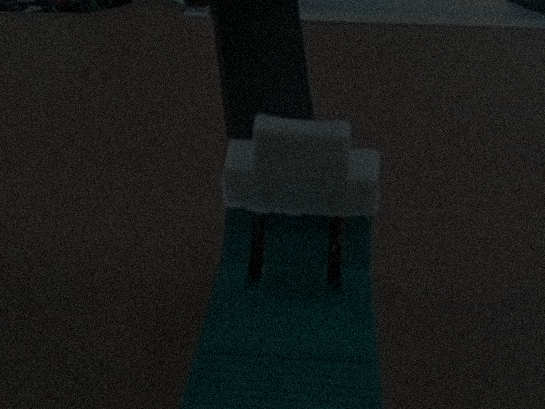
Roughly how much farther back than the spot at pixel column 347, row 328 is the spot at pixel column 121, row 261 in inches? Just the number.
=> 3.6
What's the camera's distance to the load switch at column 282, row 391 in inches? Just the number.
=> 6.0
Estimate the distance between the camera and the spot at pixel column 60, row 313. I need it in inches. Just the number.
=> 9.2
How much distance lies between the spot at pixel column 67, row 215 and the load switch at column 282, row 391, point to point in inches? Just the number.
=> 6.9
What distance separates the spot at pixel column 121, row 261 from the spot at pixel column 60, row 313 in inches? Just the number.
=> 1.5
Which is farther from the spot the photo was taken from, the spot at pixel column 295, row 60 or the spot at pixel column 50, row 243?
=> spot at pixel column 50, row 243
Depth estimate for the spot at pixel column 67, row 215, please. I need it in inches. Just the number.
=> 11.9
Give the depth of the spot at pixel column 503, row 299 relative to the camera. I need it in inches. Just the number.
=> 9.8
